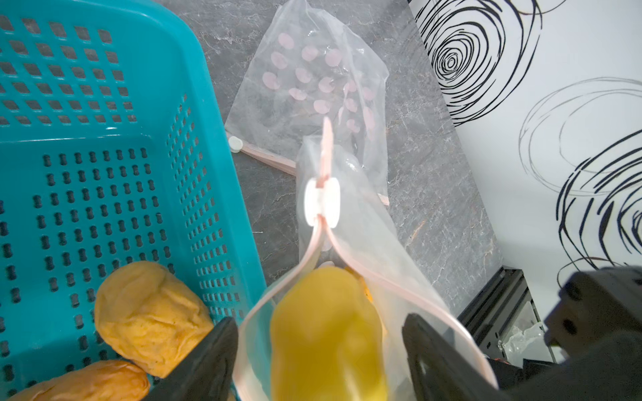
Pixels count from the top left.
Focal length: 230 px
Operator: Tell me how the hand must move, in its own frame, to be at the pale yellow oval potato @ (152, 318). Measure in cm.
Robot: left 11.1 centimeters, down 4.5 centimeters and forward 3.9 centimeters
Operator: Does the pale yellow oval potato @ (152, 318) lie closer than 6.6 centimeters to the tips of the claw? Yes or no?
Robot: no
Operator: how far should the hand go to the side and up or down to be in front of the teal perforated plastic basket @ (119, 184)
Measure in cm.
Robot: left 17.6 centimeters and up 1.1 centimeters
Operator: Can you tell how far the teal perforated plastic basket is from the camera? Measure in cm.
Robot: 19.8 centimeters
